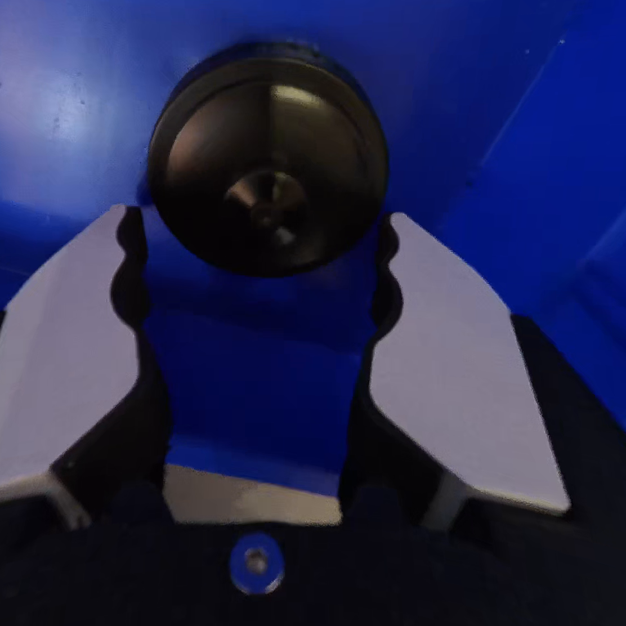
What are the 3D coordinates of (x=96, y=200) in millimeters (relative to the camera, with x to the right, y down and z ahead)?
(-70, -37, 135)

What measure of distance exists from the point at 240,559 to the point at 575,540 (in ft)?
0.134

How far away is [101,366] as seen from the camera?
75 mm

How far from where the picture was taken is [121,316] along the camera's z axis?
0.293 ft

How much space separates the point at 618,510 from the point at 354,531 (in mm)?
35

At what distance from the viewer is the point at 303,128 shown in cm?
10.5

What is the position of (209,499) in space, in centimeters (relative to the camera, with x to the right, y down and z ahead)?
(-5.7, 9.6, 25.4)

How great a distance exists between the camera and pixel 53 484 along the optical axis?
0.060 metres

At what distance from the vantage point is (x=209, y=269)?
6.15 inches

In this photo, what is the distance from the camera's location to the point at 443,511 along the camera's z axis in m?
0.071

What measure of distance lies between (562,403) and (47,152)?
0.460ft

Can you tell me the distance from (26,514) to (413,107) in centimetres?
12.5

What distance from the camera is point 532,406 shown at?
7.9cm

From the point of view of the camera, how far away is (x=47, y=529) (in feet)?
0.201

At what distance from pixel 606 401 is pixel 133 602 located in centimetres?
9.2

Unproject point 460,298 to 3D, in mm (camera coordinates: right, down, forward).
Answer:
(29, -4, 97)

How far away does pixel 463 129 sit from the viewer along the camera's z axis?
0.131m
